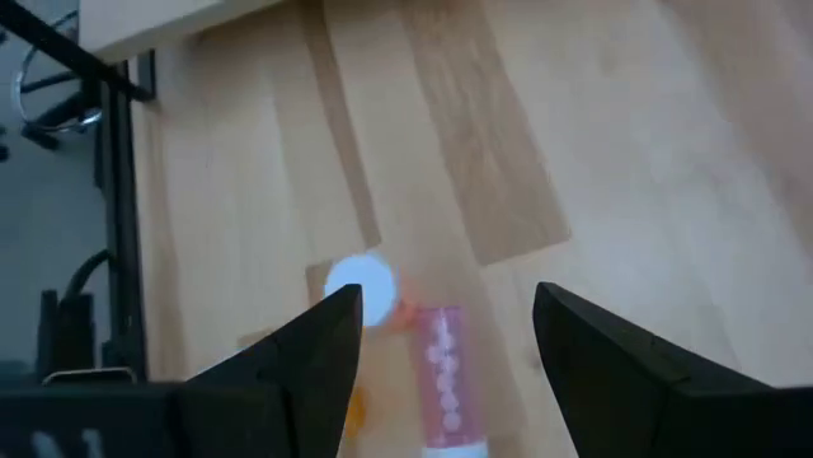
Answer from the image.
### Is the white cap at (362, 269) sitting more than 4.5 centimetres off the gripper's centerline? Write 1 for yes and 0 for no.
0

### In the image, is the pink bottle up or down from the white cap at (362, 269)?
down

### Is 5.5 centimetres of forward travel enough to carry the fingertips beyond the point where they line up with the white cap at (362, 269)? Write 1 for yes and 0 for no.
1

